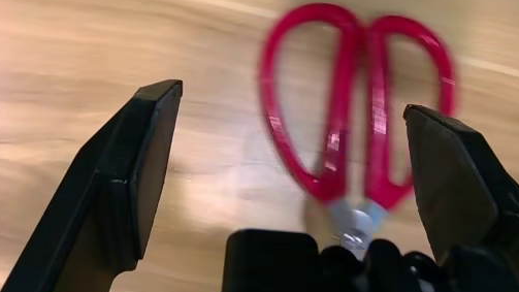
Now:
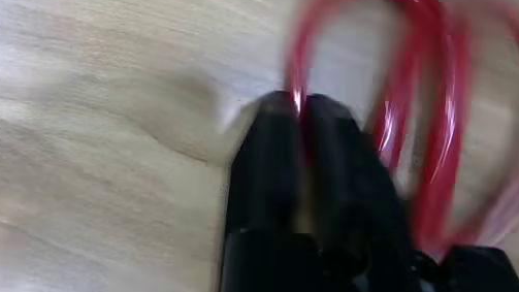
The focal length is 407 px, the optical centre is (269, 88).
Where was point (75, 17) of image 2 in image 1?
[57, 73]
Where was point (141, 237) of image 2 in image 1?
hidden
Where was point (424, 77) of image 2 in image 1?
[325, 83]
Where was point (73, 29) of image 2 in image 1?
[56, 82]
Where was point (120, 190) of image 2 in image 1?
hidden
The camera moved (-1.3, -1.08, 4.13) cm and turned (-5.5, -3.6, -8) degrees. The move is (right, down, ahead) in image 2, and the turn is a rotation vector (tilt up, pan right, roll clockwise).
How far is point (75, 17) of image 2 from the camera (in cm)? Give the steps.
In image 1: (57, 73)
Lens distortion: small
Without the rotation = (57, 73) rotated by (5.5, 3.6, 8) degrees = (93, 8)
Parallax in x = 93 - 75 = 18 px
Pixels from centre = 93 - 269 = -176 px
Depth = (focal length · move right - pixels from centre · move ahead) / parallax = (407 · (-1.3) - (-176) · 4.13) / 18 = (-529.1 - (-726.88)) / 18 = 197.78 / 18 = 11.0 cm
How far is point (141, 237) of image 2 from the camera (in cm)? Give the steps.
In image 1: hidden, so can't triangulate
Estimated depth ≈ 10.9 cm
